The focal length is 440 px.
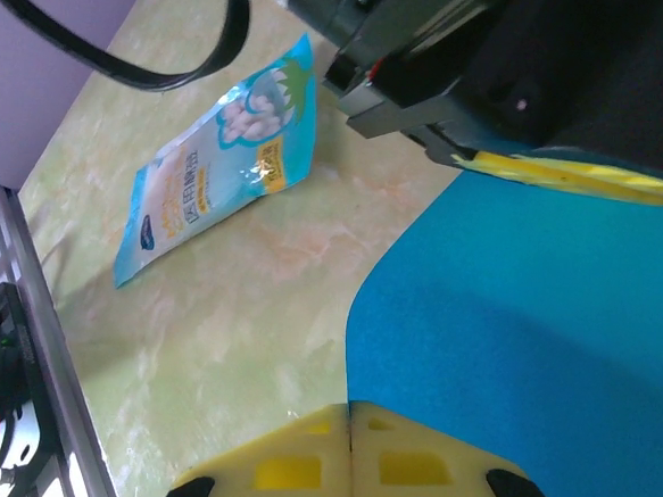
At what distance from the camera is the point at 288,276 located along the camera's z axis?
0.661 ft

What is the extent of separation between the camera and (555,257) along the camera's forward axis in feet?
0.446

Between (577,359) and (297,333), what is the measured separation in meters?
0.106

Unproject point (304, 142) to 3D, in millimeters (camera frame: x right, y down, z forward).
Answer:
(-12, -48, 200)

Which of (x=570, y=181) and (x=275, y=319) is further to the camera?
(x=275, y=319)

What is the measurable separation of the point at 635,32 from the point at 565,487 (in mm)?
109

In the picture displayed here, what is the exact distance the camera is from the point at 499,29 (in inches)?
2.68

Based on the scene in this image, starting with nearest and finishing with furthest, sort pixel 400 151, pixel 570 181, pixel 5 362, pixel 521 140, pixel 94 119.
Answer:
pixel 521 140 < pixel 570 181 < pixel 400 151 < pixel 5 362 < pixel 94 119

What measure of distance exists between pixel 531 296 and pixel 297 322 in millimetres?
95

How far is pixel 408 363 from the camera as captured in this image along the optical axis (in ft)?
0.498

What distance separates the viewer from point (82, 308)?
0.309m

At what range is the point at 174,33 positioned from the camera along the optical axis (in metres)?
0.377

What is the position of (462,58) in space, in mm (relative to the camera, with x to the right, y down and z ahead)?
(22, -32, 73)

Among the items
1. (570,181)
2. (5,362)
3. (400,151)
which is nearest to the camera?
(570,181)

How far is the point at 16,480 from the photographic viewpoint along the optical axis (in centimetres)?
26.4

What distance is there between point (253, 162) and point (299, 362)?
95 millimetres

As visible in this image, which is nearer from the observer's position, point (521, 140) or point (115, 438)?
point (521, 140)

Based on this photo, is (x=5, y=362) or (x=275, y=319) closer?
(x=275, y=319)

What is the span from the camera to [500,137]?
76 mm

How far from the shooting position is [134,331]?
261mm

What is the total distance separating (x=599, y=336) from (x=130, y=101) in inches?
15.47

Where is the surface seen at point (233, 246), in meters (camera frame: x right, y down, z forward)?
(-0.051, -0.001, 0.232)

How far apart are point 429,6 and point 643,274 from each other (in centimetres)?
10.0
